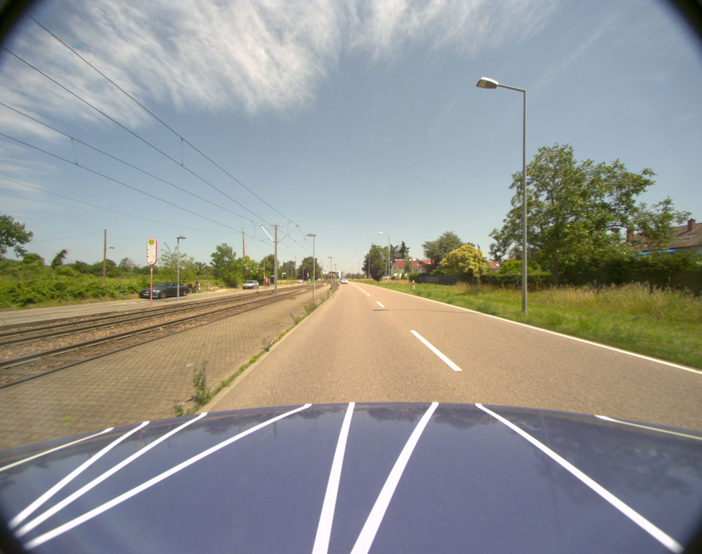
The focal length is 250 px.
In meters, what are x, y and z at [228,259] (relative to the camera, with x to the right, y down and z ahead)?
(-20.25, -3.42, 40.48)

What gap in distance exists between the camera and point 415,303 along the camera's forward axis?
15.1 meters

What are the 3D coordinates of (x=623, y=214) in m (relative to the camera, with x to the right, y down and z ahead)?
(16.52, -3.99, 14.99)

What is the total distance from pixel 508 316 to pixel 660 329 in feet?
12.1

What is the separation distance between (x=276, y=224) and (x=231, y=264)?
62.5 ft

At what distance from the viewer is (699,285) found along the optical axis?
12.3m

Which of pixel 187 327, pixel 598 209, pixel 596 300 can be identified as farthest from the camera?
pixel 598 209

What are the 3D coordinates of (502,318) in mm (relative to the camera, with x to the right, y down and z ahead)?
(5550, 1447, 9126)

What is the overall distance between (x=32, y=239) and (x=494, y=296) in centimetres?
8365

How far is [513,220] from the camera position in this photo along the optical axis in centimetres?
2247

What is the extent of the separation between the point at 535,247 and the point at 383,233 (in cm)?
2159

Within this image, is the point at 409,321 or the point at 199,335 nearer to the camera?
the point at 199,335

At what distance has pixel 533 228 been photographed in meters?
19.5

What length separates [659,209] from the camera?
48.3ft

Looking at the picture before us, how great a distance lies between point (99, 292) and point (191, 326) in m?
14.7

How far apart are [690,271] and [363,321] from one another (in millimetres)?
17840

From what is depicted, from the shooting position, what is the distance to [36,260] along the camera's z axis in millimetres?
44922

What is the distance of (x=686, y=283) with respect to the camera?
12.8 m

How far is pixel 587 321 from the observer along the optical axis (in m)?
7.76

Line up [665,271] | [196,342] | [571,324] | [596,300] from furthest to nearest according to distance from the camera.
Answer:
[665,271] → [596,300] → [571,324] → [196,342]

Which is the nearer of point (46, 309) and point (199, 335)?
point (199, 335)

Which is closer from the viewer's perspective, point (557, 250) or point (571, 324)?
point (571, 324)

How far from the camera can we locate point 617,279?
16015 millimetres
